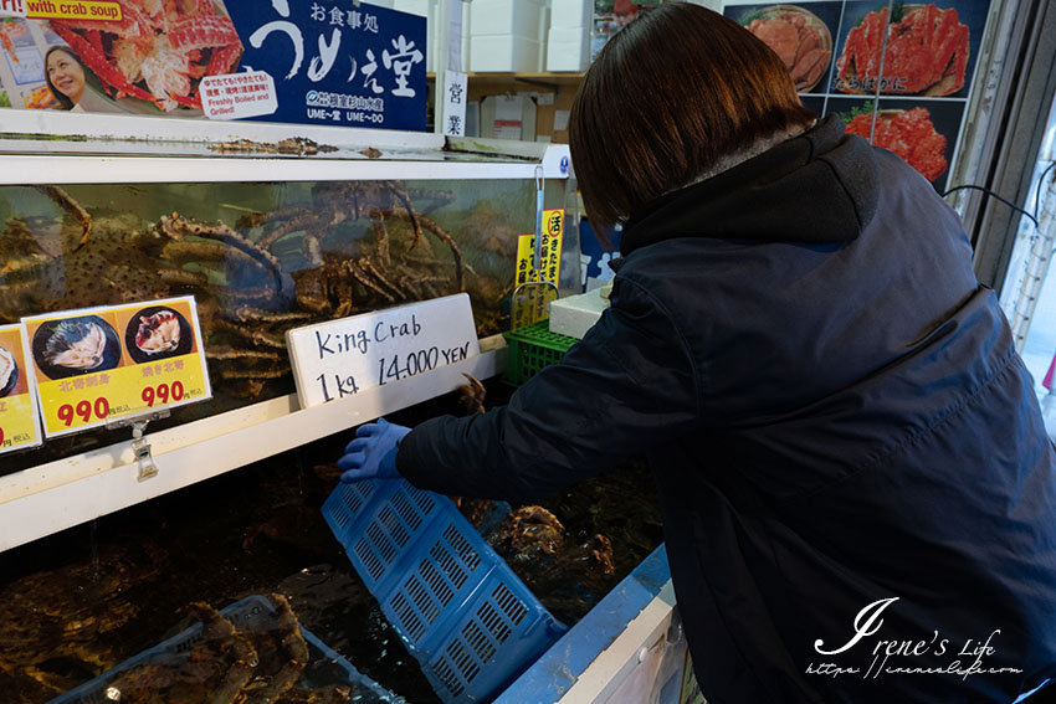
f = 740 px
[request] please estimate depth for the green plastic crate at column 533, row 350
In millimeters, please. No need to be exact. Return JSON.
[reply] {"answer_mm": 1381}
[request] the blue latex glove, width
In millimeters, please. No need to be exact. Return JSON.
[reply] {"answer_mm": 112}
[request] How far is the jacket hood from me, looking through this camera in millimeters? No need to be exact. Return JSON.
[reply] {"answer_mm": 718}
